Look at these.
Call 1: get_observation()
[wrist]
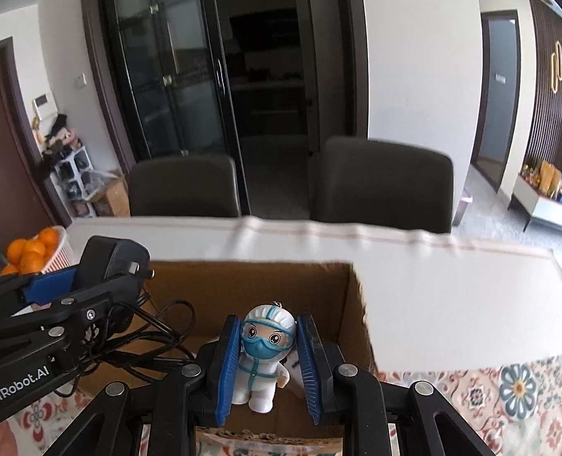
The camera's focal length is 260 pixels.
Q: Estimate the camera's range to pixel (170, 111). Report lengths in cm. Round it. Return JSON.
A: {"result_cm": 137}
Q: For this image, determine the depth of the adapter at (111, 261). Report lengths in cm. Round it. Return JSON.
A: {"result_cm": 12}
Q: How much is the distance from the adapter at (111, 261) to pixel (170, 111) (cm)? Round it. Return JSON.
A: {"result_cm": 158}
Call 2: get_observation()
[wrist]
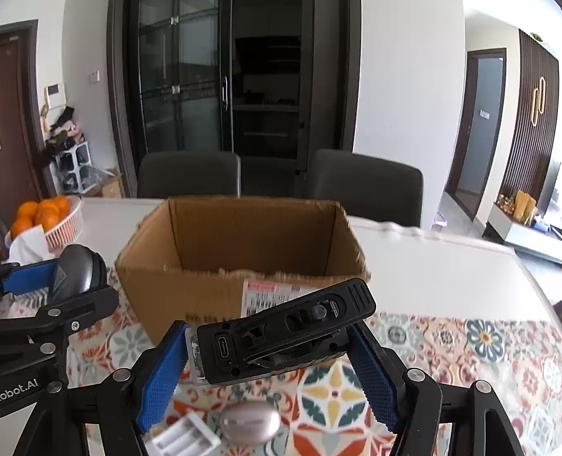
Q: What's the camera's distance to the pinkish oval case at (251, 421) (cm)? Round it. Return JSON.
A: {"result_cm": 20}
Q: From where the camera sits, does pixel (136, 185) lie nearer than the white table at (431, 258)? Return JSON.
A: {"result": false}
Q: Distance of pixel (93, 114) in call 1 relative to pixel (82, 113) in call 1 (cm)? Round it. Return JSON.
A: {"result_cm": 13}
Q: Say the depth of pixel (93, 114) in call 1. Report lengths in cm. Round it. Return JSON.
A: {"result_cm": 129}
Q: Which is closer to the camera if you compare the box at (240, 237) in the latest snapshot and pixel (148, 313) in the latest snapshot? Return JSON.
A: {"result": "pixel (148, 313) in the latest snapshot"}
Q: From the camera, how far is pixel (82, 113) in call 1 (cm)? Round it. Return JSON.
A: {"result_cm": 129}
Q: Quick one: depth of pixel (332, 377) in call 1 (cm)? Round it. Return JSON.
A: {"result_cm": 8}
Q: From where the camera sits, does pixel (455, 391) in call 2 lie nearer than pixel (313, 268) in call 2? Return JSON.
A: {"result": true}
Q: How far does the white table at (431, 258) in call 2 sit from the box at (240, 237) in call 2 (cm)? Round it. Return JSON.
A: {"result_cm": 42}
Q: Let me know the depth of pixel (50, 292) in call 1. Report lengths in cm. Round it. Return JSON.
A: {"result_cm": 11}
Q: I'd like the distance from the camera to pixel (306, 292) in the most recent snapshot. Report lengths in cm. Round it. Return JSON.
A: {"result_cm": 21}
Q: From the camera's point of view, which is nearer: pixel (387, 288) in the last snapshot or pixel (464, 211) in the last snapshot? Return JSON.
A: {"result": "pixel (387, 288) in the last snapshot"}
